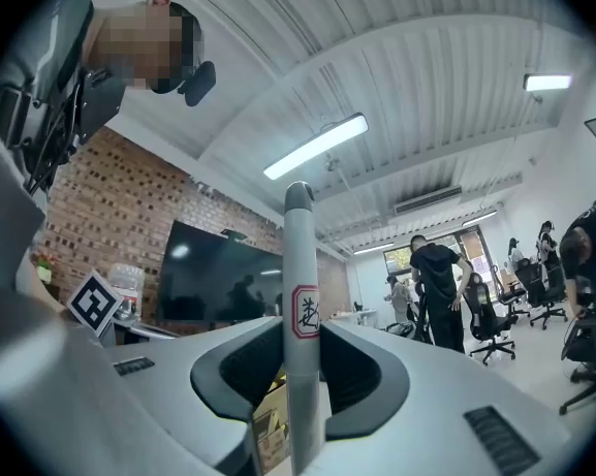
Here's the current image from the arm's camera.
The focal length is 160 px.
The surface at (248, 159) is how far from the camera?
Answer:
~2.05 metres.
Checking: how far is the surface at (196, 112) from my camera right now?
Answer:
~1.30 metres.
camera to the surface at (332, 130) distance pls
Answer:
~1.28 metres.
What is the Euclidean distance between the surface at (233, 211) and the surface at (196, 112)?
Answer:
~1.36 metres.
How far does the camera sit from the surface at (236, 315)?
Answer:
~1.27 metres.
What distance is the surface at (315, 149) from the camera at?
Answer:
~1.48 metres.
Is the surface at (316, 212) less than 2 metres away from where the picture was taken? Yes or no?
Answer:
No.
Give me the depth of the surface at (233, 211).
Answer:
~2.11 metres.
